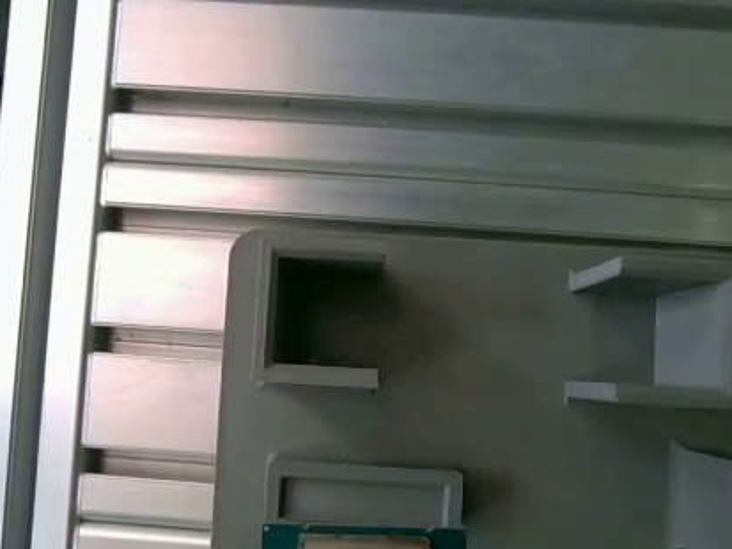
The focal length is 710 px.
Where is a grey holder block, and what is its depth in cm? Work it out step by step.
Pixel: (672, 330)
Edge pixels: (653, 405), (658, 258)
Apparent span = √((658 − 653)² + (405 − 258)²) = 147 px
Actual span ≈ 3.9 cm
Distance from the camera = focal length × actual span ÷ apparent span = 710 × 3.9 ÷ 147 = 18.8 cm
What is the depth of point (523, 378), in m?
0.22
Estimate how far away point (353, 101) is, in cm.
23.1
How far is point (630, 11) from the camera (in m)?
0.23
